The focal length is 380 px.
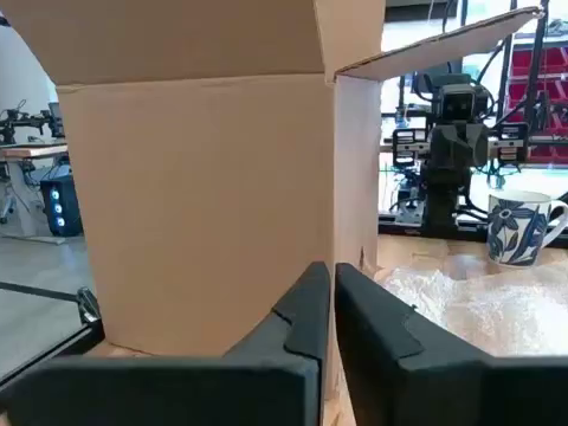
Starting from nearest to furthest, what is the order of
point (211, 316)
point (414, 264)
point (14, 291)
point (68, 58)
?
point (68, 58), point (211, 316), point (414, 264), point (14, 291)

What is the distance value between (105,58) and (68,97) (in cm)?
6.3

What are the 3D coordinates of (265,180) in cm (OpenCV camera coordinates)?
(-1.3, -2.4, 29.0)

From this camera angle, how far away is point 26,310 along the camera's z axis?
7.544ft

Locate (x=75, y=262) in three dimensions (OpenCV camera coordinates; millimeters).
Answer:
(-1584, 374, 2957)

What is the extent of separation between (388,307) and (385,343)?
14 millimetres

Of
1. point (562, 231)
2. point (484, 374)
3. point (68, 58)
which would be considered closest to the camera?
point (484, 374)

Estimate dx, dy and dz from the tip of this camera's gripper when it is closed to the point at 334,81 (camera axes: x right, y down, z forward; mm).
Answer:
(20, -110, 151)

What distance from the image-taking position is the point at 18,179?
3486mm

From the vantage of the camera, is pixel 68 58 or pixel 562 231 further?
pixel 562 231

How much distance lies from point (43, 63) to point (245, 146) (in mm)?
186

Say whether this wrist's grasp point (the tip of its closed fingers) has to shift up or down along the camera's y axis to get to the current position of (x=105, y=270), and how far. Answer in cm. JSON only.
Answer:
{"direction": "down", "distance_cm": 3.8}

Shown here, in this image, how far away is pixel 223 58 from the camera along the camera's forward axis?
0.267 meters

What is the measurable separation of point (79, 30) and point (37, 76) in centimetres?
473.9

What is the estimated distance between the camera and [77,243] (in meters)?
3.349

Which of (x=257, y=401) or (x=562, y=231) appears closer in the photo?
(x=257, y=401)

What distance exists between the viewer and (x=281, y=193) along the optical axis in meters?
0.290

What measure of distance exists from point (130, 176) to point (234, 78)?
135 millimetres

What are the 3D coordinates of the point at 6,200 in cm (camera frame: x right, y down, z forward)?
(-278.6, -12.4, 393.1)

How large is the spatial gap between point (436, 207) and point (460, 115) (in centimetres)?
21.8

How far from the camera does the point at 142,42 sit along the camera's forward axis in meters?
0.277

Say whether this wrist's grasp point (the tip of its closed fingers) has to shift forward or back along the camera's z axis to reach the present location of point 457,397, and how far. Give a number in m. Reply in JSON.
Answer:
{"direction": "back", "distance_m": 0.069}

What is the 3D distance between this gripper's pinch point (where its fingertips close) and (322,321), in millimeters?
40

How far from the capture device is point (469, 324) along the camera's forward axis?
0.406 metres

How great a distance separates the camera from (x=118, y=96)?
0.313 meters

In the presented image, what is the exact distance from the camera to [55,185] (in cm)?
340.6

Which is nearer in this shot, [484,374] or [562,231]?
[484,374]
